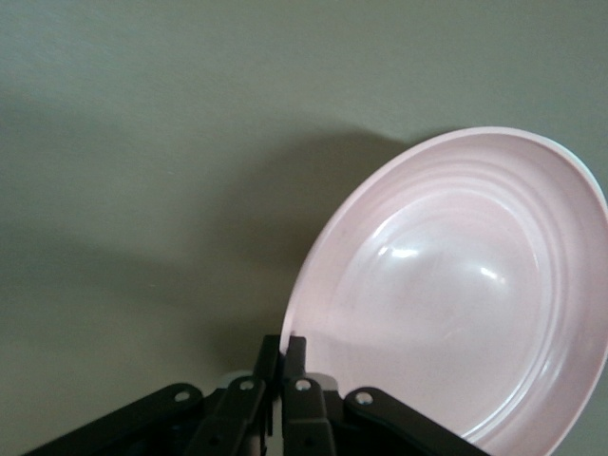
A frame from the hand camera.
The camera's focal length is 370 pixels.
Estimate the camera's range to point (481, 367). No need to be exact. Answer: Approx. 20 centimetres
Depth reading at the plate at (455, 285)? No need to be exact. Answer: Approx. 19 centimetres
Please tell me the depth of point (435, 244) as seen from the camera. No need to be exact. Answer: Approx. 18 centimetres
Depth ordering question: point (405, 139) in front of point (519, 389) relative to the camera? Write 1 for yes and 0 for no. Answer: 0
